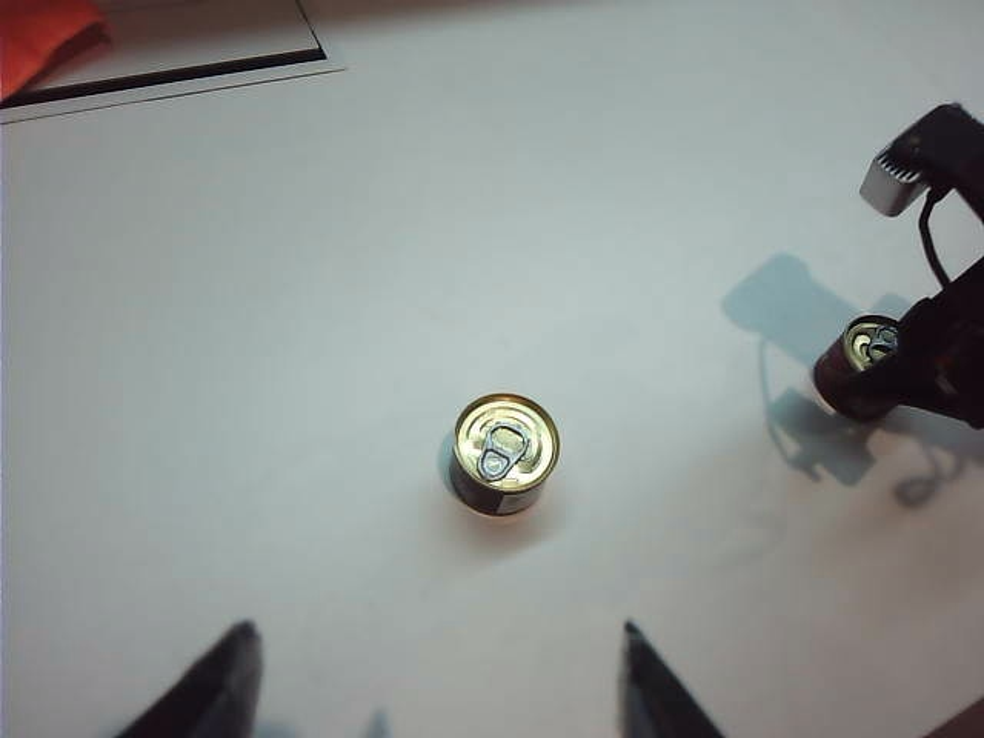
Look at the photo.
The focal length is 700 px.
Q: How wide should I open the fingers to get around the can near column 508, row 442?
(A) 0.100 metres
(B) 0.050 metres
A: (B) 0.050 metres
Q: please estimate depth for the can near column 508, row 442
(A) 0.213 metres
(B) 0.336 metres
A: (B) 0.336 metres
